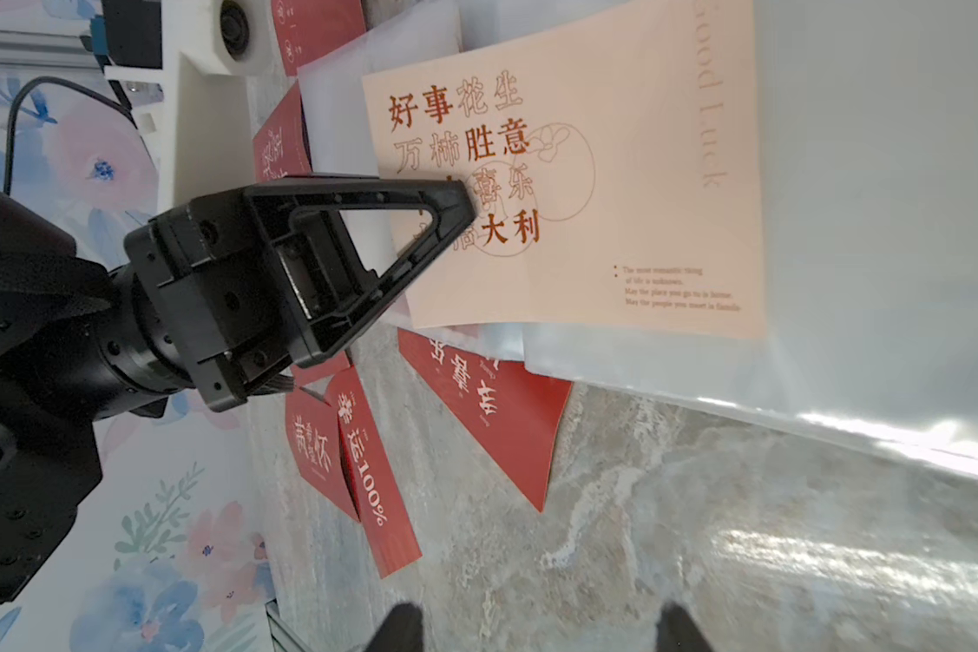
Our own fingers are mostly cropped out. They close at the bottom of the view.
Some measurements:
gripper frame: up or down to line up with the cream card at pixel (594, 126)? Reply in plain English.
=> To aim directly at the cream card at pixel (594, 126), the end effector must shift, in its own frame, up.
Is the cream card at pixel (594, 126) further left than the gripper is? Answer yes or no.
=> No
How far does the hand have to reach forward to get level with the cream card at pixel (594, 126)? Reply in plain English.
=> The remaining forward travel before the fingers are even with the cream card at pixel (594, 126) is 12.9cm.
